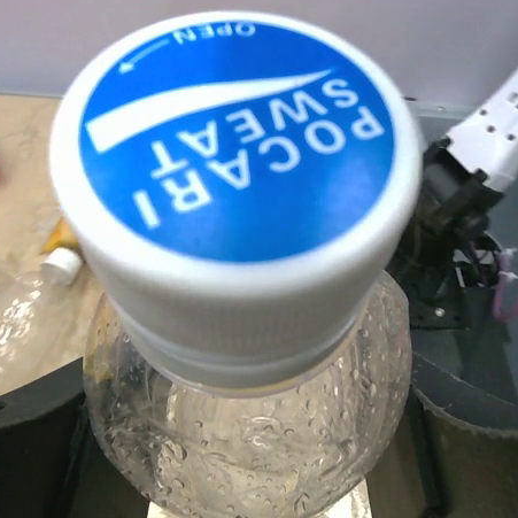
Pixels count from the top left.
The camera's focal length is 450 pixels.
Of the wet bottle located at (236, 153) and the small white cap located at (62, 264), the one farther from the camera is the small white cap.
